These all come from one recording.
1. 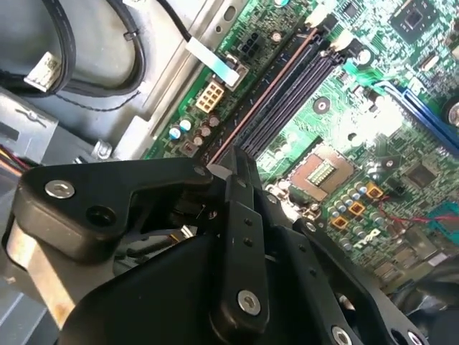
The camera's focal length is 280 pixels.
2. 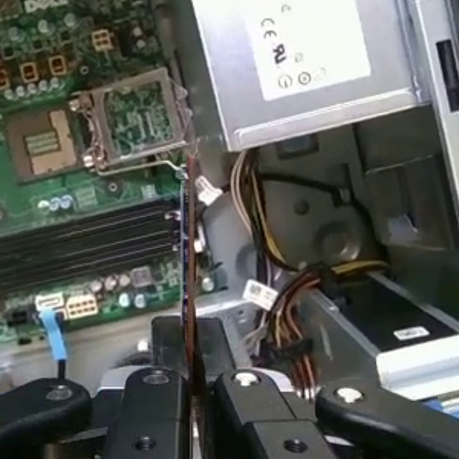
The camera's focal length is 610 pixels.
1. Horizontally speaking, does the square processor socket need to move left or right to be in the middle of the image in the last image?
Right
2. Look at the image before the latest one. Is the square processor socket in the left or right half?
Right
